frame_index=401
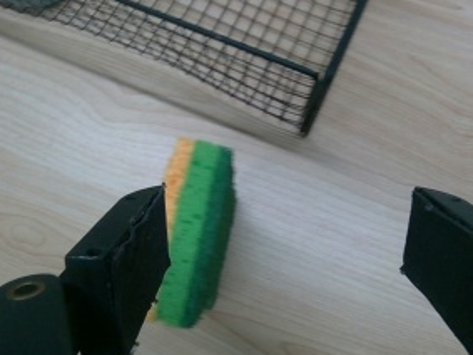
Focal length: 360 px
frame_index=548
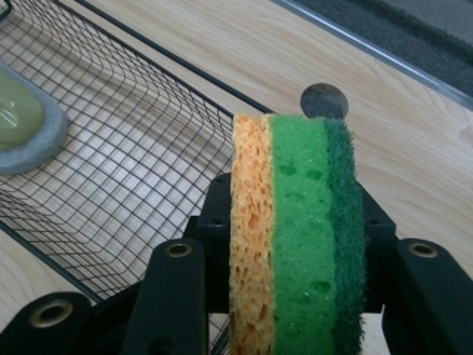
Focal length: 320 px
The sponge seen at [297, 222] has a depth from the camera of sixty-five millimetres.
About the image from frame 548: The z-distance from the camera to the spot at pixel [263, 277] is sixty-four millimetres.
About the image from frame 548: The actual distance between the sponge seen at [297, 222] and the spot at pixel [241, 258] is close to fourteen millimetres.
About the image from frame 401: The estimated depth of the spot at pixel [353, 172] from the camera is two hundred forty-seven millimetres.
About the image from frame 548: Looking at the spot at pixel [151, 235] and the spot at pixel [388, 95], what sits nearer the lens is the spot at pixel [151, 235].
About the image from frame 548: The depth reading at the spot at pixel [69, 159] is two hundred ninety-six millimetres.
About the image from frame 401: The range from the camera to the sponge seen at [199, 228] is one hundred forty-three millimetres.
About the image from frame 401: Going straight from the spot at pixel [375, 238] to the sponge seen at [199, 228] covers one hundred forty-one millimetres.
